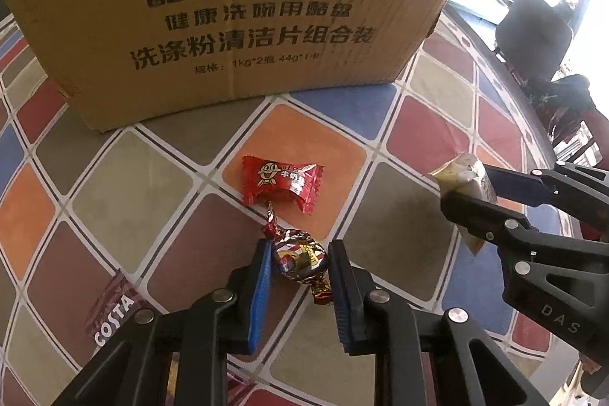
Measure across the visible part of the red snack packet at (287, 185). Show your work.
True span ≈ 4.0 cm
Edges: (242, 180), (318, 189)
Span in pixels = √((318 - 242)² + (189 - 180)²) = 77 px
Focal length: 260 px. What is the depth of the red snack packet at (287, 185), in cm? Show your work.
Distance = focal length × true span / span in pixels = 260 × 4.0 / 77 = 13.5 cm
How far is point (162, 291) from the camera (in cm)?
11.3
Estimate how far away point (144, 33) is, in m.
0.089
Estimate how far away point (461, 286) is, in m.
0.136
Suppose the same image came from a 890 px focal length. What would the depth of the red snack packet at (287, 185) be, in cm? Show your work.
Distance = focal length × true span / span in pixels = 890 × 4.0 / 77 = 46.2 cm
